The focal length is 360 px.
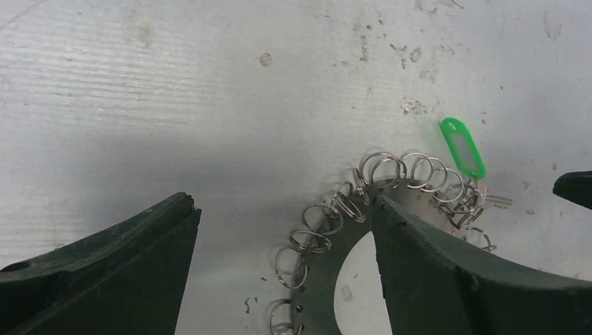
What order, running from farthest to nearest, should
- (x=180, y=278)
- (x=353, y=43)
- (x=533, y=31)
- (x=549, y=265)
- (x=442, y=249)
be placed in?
(x=549, y=265)
(x=533, y=31)
(x=353, y=43)
(x=180, y=278)
(x=442, y=249)

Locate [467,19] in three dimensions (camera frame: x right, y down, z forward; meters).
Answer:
(0.116, -0.100, 0.240)

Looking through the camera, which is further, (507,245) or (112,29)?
(507,245)

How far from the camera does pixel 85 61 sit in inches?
6.00

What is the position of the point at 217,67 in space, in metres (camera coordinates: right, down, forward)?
(-0.038, -0.049, 0.176)

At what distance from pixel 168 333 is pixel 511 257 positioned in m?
0.268

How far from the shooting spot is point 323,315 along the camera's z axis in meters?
0.215

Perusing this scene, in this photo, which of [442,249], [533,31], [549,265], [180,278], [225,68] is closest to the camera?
[442,249]

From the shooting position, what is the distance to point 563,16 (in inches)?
11.11

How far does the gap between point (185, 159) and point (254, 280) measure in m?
0.075

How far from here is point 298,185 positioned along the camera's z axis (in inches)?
7.89

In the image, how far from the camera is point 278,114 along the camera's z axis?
19.1cm

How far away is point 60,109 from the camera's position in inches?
5.93

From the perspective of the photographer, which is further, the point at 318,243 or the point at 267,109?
the point at 318,243

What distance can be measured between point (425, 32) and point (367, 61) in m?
0.049

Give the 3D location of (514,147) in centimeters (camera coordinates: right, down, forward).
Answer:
(16.5, -1.5, 27.2)

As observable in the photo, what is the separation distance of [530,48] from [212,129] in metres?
0.247

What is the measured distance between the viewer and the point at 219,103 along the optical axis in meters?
0.178

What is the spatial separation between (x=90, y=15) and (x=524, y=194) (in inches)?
12.18

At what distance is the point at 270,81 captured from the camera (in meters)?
0.188

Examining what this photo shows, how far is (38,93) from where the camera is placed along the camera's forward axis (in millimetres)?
147

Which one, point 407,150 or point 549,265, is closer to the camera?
point 407,150

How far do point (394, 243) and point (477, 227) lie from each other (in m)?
0.181
